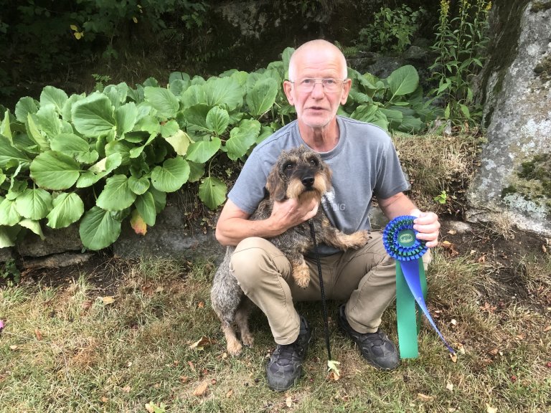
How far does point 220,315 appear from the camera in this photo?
312 cm

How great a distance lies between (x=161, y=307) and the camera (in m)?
3.64

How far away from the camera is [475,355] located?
2.86m

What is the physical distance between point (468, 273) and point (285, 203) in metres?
2.01

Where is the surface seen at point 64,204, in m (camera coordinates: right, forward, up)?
(-2.07, 3.74, 0.02)

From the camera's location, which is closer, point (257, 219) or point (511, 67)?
point (257, 219)

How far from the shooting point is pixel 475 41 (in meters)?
4.95

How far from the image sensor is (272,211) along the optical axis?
2.65 metres

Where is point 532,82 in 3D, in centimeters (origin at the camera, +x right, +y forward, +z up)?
(274, 405, 132)

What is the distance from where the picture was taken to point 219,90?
4.21m

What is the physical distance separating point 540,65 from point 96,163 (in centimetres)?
473

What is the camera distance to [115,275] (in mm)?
4004

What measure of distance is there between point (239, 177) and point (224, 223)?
360 millimetres

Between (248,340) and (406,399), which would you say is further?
(248,340)

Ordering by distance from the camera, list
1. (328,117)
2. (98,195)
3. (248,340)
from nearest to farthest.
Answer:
(328,117) < (248,340) < (98,195)

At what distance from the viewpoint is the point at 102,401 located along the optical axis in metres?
2.81

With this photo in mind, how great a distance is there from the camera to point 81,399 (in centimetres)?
282

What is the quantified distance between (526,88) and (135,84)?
695cm

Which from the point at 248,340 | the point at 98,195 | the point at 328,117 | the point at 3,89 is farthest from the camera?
the point at 3,89

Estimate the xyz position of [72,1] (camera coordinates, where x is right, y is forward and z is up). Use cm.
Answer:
(-409, 766, 414)

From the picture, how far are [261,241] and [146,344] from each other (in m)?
1.49

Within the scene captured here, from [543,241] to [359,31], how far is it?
5.92 metres
